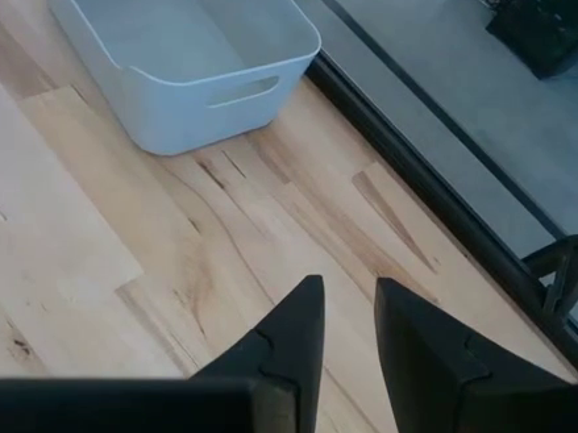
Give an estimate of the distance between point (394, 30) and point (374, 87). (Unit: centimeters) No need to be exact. 54 centimeters
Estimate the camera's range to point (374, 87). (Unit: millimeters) 1946 millimeters
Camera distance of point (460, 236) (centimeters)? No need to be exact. 36 centimeters
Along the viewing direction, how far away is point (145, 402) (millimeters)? 36 millimeters
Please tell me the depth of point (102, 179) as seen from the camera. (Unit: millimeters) 295 millimeters
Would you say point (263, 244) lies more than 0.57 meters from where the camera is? no
